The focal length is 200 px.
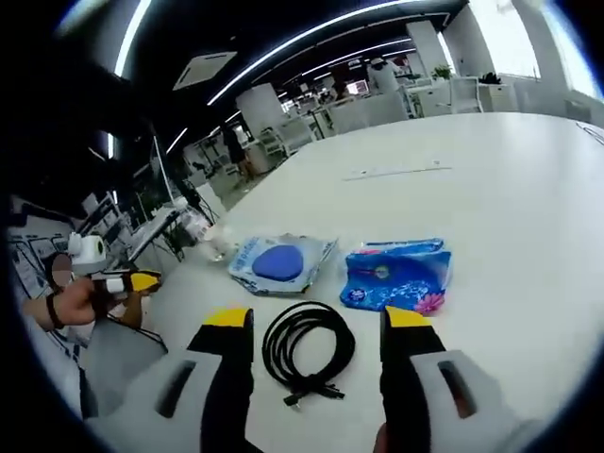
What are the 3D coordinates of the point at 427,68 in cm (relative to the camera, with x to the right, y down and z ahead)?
(323.0, -425.9, 361.4)

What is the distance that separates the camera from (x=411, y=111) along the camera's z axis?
2.460 metres

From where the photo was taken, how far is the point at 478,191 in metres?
0.272

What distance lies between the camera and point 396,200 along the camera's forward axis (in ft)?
1.187

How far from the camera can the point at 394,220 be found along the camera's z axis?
32.1cm

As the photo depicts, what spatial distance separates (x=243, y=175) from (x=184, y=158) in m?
1.858

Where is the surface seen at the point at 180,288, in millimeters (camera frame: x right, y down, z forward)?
(-346, 179, 424)

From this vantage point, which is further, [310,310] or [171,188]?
[171,188]

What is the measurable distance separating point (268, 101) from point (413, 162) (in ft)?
15.753

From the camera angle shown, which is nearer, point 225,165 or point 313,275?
point 313,275

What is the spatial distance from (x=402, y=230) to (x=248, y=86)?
17.049 ft

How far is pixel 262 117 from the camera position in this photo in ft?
14.156

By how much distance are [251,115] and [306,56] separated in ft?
6.754

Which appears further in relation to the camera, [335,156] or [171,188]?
[335,156]

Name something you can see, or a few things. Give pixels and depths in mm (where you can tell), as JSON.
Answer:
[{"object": "packet", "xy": [396, 273], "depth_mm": 218}, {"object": "cable", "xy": [306, 347]}]

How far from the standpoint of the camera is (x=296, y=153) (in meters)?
1.079

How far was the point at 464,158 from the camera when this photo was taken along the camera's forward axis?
0.373 meters

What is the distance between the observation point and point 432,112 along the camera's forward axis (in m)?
2.266
